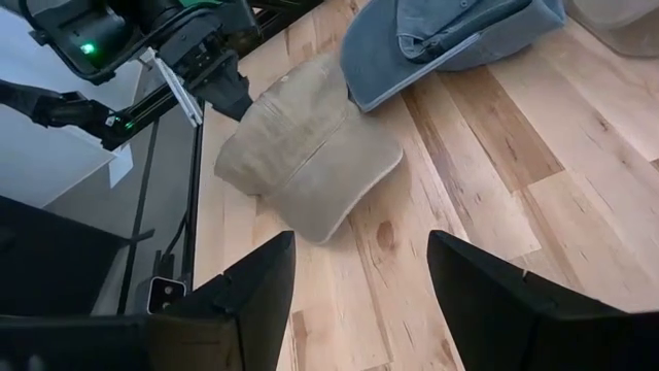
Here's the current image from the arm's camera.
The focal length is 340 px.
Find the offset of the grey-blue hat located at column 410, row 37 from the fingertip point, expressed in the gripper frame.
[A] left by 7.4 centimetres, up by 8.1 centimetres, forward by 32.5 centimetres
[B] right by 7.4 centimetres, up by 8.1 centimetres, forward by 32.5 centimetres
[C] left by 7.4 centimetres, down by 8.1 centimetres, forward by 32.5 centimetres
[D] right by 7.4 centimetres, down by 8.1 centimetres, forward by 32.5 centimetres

[B]

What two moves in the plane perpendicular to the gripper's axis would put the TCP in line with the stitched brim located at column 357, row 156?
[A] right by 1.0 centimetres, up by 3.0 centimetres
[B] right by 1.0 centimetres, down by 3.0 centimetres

[B]

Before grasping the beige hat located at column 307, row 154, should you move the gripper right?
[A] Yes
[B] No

[B]

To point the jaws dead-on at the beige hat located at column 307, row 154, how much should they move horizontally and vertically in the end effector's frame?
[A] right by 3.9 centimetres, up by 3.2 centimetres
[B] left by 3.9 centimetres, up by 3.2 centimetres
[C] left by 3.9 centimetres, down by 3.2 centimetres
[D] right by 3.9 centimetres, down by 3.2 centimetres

[C]

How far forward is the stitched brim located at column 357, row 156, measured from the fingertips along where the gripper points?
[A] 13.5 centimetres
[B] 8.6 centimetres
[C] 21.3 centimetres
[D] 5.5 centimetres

[C]

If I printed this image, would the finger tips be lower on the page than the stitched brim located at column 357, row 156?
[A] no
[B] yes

[B]

